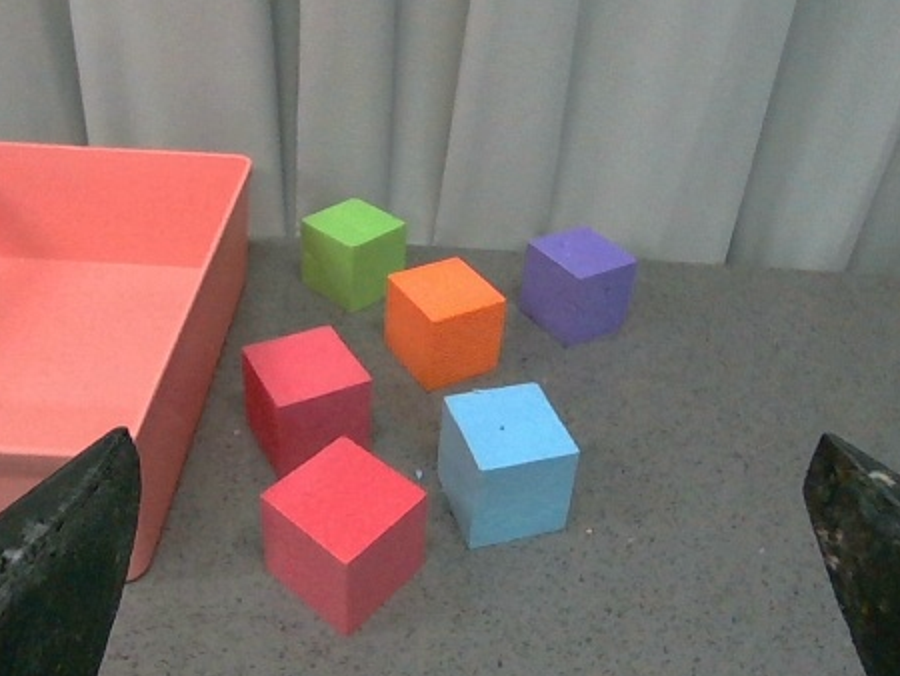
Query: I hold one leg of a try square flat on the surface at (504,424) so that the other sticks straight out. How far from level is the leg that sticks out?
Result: approximately 89 degrees
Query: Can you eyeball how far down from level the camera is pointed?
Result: approximately 35 degrees
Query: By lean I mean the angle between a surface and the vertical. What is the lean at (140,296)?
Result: approximately 90 degrees
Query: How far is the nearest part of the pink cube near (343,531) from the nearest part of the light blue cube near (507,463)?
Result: approximately 2.7 cm
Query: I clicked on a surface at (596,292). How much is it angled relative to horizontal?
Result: approximately 90 degrees
